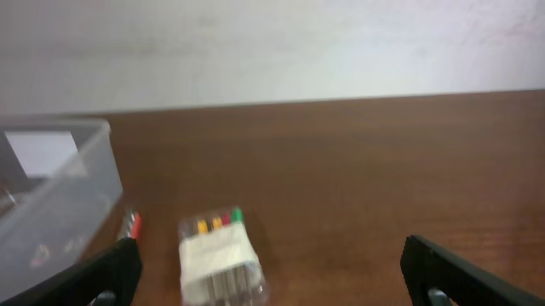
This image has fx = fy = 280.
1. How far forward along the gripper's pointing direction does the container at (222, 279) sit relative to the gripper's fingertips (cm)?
about 9.0 centimeters
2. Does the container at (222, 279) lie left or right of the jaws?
left
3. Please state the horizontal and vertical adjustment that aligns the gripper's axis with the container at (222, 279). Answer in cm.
left 4.2 centimeters, down 12.4 centimeters
